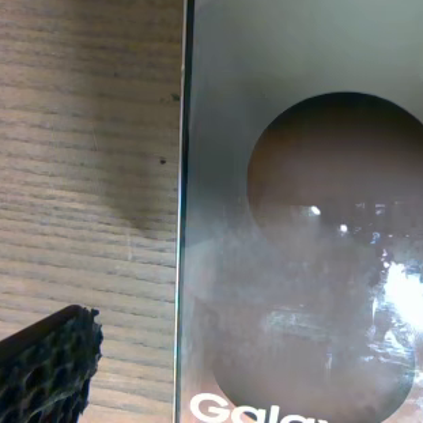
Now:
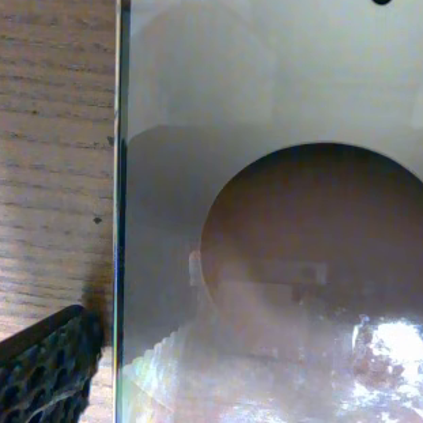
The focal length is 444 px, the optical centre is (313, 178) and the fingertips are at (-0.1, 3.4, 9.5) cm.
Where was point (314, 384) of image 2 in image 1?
[336, 292]
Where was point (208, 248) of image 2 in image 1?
[252, 183]
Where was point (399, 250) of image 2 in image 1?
[406, 183]
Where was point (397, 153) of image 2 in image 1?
[402, 100]
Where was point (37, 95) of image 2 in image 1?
[118, 62]
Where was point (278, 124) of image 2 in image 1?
[308, 78]
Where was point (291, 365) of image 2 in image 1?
[318, 276]
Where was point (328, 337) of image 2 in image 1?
[347, 252]
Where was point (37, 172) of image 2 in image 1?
[118, 123]
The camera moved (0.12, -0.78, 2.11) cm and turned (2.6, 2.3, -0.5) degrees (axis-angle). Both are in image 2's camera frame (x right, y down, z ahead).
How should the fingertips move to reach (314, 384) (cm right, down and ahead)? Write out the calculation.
Match in image 1: (336, 292)
Lens distortion: small
With the camera's turn undone = (336, 292) rotated by (-2.6, -2.3, 0.5) degrees = (317, 314)
Shift in y = 314 - 384 = -70 px
Pixels from centre = 314 - 178 = 136 px
Depth = (focal length * move down - pixels from centre * move ahead) / shift = (444 * (-0.78) - 136 * 2.11) / (-70) = (-346.32 - 286.96) / (-70) = -633.28 / (-70) = 9.0 cm
Right of the camera = (x - centre x) * depth / focal length = (314 - 313) * 9.0 / 444 = 0.0 cm
Down from the camera = (y - centre y) * depth / focal length = (384 - 178) * 9.0 / 444 = 4.2 cm
Offset = (right, down, depth) - fingertips = (0.0, 4.2, 9.0) - (-0.1, 3.4, 9.5) = (0.1, 0.8, -0.5) cm
Would closing now pinch that exact spot? yes
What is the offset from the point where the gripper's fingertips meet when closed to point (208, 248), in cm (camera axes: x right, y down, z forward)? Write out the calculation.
Match in image 1: (252, 183)
Lens distortion: small
With the camera's turn undone = (252, 183) rotated by (-2.6, -2.3, 0.5) degrees = (233, 203)
Shift in y = 203 - 248 = -45 px
Pixels from centre = 203 - 178 = 25 px
Depth = (focal length * move down - pixels from centre * move ahead) / shift = (444 * (-0.78) - 25 * 2.11) / (-45) = (-346.32 - 52.75) / (-45) = -399.07 / (-45) = 8.9 cm
Right of the camera = (x - centre x) * depth / focal length = (208 - 313) * 8.9 / 444 = -2.1 cm
Down from the camera = (y - centre y) * depth / focal length = (248 - 178) * 8.9 / 444 = 1.4 cm
Offset = (right, down, depth) - fingertips = (-2.1, 1.4, 8.9) - (-0.1, 3.4, 9.5) = (-2.0, -2.0, -0.6) cm
Would closing now pinch that exact spot? no
